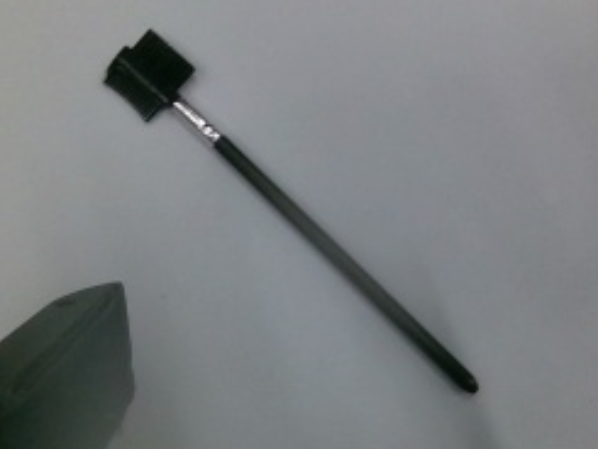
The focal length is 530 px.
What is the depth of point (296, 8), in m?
0.18
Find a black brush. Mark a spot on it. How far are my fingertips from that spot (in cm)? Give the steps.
Where the fingertips would meet: at (360, 309), depth ≈ 11.2 cm
Black brush: at (150, 69), depth ≈ 18.0 cm
Ahead = object depth - fingertip depth = 18.0 - 11.2 = 6.8 cm
Right of the fingertips ≈ -6.6 cm
Down from the fingertips ≈ -7.7 cm
Straight-line distance = √(ahead² + right² + down²) = √(6.8² + (-6.6)² + (-7.7)²) = 12.2 cm
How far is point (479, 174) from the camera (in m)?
0.17
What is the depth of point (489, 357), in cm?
16.4
